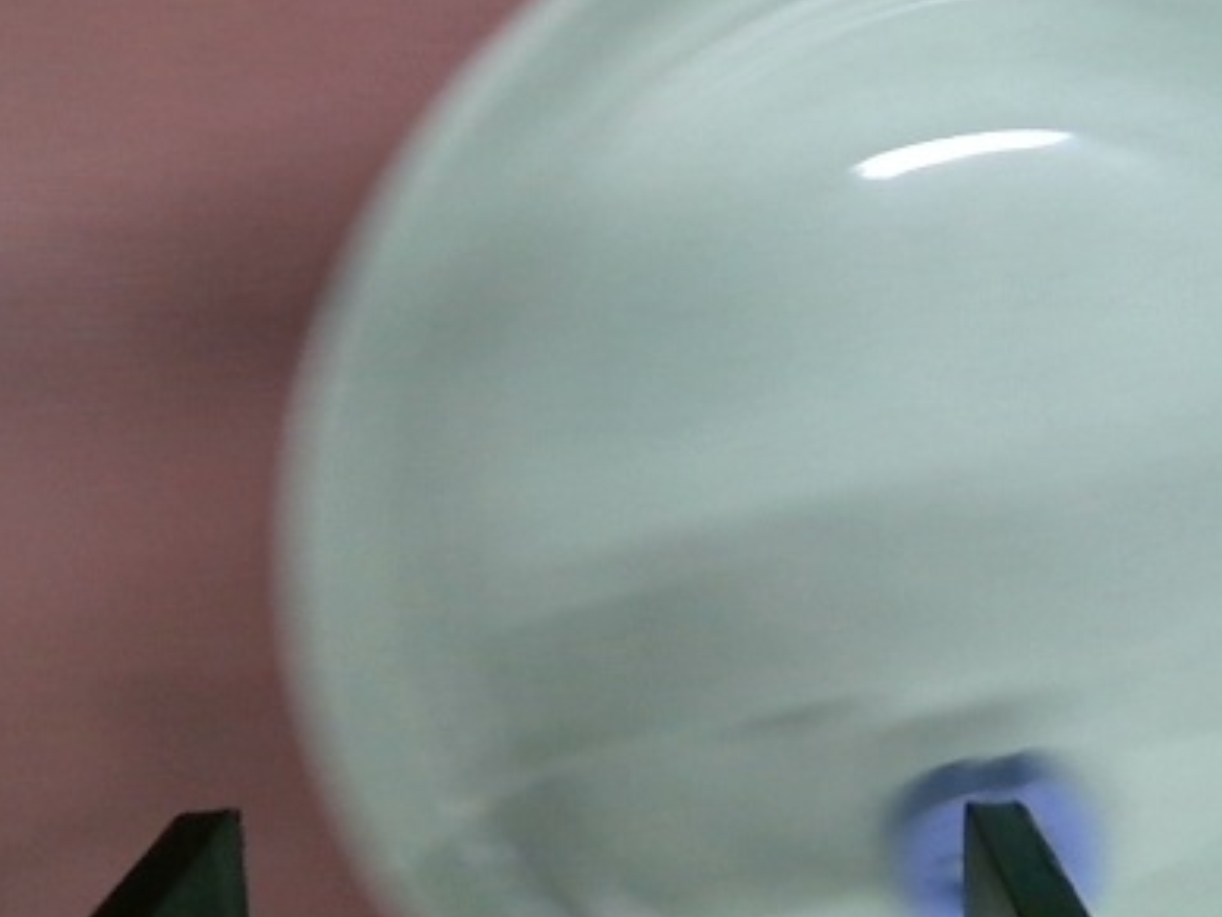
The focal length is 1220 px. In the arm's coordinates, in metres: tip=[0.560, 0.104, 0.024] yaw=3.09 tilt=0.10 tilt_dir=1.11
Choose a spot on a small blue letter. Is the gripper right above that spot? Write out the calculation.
Small blue letter: at (933, 842)
Spot straight below the gripper: (618, 743)
Error right in the image ≈ 0.048 m
Error up in the image ≈ -0.017 m
Image right, in the arm's axes = (cos(yaw), sin(yaw)) = (cos(3.09), sin(3.09)) = (-0.999, 0.052)
Image up, in the arm's axes = (-sin(yaw), cos(yaw)) = (-0.052, -0.999)
Move = error right · image right + error up · image up = 0.048 · (-0.999, 0.052) + (-0.017) · (-0.052, -0.999) = (-0.047, 0.019) m
Goal = tip + move = (0.560, 0.104) + (-0.047, 0.019) = (0.513, 0.123) m
Length of the move = √((-0.047)² + 0.019²) = 0.051 m
Lined up (within 0.02 m)? 0.051 ≥ 0.02, so no
